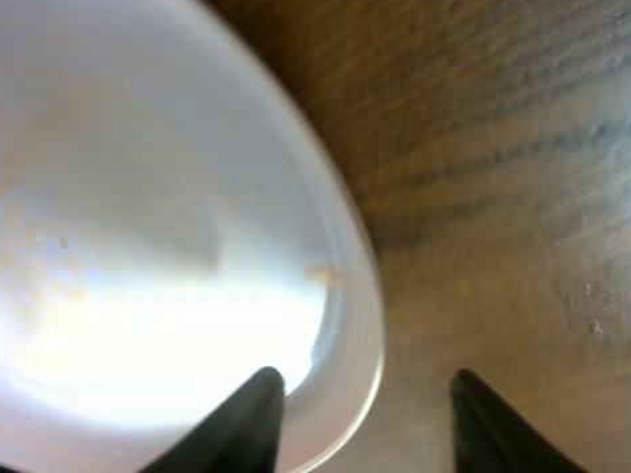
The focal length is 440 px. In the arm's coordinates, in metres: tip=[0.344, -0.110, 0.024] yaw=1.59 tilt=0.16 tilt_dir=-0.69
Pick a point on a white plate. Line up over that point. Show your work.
White plate: at (158, 265)
Spot straight below the gripper: (374, 307)
Offset right in the image ≈ -0.059 m
Offset up in the image ≈ 0.011 m
Image right, in the arm's axes = (cos(yaw), sin(yaw)) = (cos(1.59), sin(1.59)) = (-0.019, 1.000)
Image up, in the arm's axes = (-sin(yaw), cos(yaw)) = (-1.000, -0.019)
Move = offset right * image right + offset up * image up = -0.059 * (-0.019, 1.000) + 0.011 * (-1.000, -0.019) = (-0.010, -0.059) m
New position = tip + move = (0.344, -0.110) + (-0.010, -0.059) = (0.334, -0.169) m
Length of the move = sqrt((-0.010)^2 + (-0.059)^2) = 0.060 m
Lined up already (within 0.02 m)? 0.060 >= 0.02, so no
